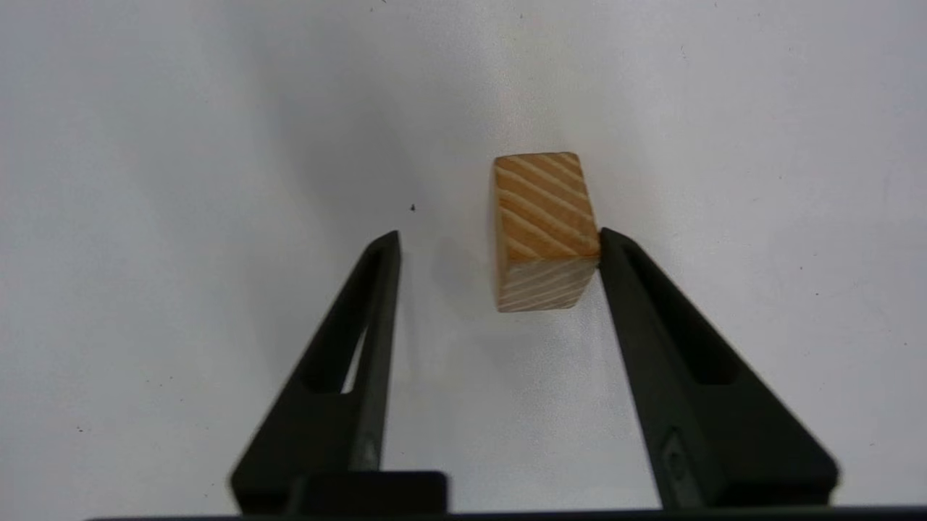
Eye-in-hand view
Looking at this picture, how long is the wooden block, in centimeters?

4.7 centimetres

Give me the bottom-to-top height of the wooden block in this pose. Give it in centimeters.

2.5 centimetres

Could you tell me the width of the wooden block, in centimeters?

2.6 centimetres

